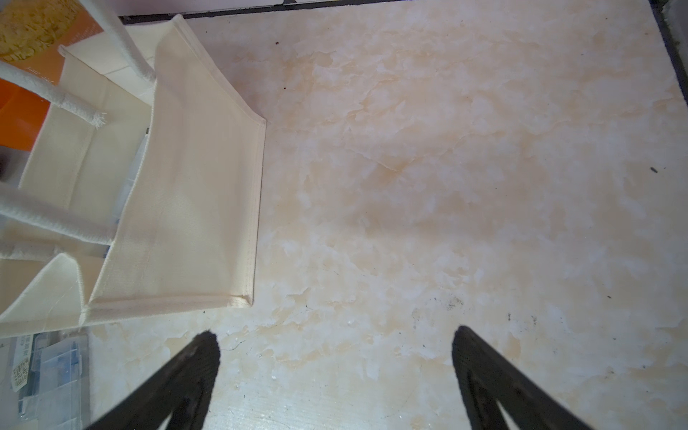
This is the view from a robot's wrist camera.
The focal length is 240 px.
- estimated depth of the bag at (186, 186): 0.209 m.
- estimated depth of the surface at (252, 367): 0.265 m.
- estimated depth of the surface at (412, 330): 0.258 m.
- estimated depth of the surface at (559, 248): 0.262 m.
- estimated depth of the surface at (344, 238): 0.293 m.
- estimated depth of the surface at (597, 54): 0.317 m.
